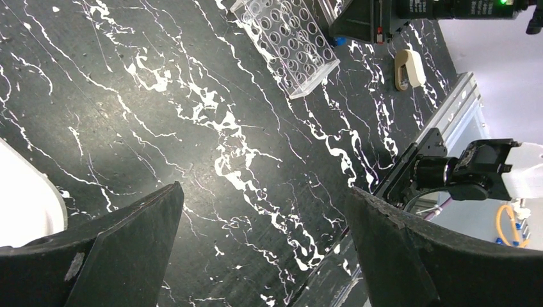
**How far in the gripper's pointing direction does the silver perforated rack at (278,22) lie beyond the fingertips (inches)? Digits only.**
11

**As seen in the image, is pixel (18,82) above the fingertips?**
yes

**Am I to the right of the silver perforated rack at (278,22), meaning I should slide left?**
no

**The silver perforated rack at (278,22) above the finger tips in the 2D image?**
yes

